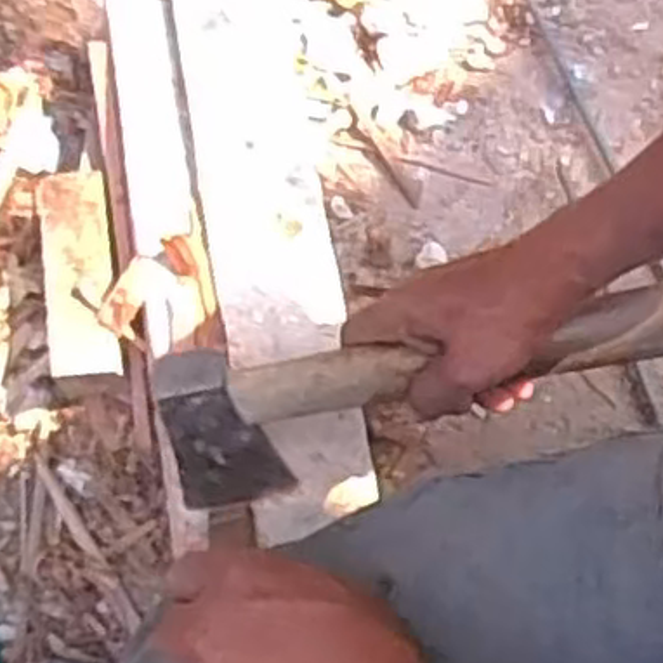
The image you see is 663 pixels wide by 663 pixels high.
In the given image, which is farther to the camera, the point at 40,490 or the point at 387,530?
the point at 40,490

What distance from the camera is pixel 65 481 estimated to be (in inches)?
28.80

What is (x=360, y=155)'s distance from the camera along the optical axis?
0.796 metres

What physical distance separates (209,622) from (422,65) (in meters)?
0.521

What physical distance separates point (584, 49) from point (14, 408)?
48.1 centimetres

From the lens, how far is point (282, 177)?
2.346 feet

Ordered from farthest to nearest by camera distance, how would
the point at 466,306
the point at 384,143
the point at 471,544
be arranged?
the point at 384,143 > the point at 466,306 > the point at 471,544

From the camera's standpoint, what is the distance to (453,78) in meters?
0.816

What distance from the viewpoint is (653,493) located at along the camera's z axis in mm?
457

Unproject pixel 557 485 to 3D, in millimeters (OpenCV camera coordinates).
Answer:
(98, 66, 476)

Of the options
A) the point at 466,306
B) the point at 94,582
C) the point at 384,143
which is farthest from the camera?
the point at 384,143

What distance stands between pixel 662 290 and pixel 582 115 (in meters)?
0.277

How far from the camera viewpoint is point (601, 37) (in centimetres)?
82.7

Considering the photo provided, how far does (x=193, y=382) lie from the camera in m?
0.574

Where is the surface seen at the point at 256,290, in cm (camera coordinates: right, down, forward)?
(-4.6, -2.5, 68.6)

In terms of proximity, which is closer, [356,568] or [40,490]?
[356,568]

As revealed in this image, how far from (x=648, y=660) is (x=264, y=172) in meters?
0.401

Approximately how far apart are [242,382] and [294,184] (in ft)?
0.583

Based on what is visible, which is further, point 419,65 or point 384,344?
point 419,65

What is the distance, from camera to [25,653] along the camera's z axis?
699 mm

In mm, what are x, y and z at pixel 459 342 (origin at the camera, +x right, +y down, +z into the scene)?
(62, 5, 536)

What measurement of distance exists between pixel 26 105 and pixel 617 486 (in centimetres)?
50.4

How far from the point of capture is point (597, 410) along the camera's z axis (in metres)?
0.747
